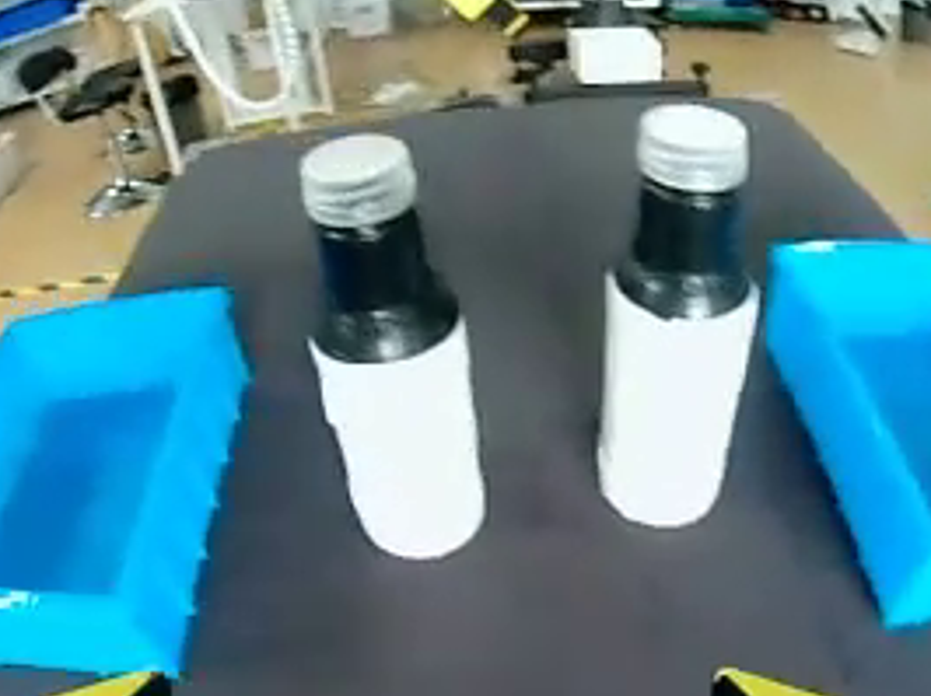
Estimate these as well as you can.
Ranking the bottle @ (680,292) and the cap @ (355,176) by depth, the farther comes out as the bottle.
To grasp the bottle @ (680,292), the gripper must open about 6.1 centimeters.
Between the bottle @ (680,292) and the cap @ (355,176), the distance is 12.9 centimeters.
